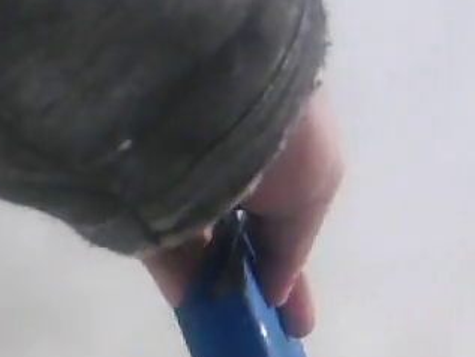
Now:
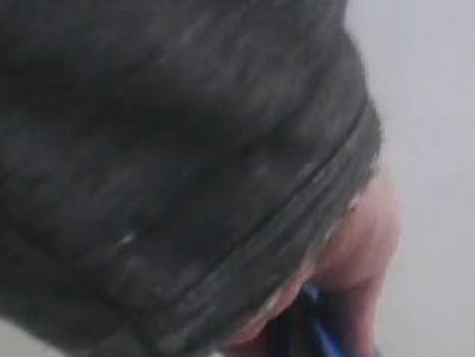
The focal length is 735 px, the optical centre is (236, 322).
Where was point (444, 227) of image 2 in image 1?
[315, 249]
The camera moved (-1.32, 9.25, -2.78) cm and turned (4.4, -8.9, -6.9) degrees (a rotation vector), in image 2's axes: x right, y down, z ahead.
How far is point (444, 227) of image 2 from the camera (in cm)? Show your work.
Match in image 1: (315, 249)
Lens distortion: small
Corrected for the turn = (315, 249) rotated by (-4.4, 8.9, 6.9) degrees = (438, 322)
Parallax in y = 322 - 227 = 95 px
Pixels from centre = 322 - 322 = 0 px
Depth = (focal length × move down - pixels from centre × move ahead) / parallax = (735 × 9.25 - 0 × (-2.78)) / 95 = (6798.75 - 0) / 95 = 6798.75 / 95 = 71.6 cm
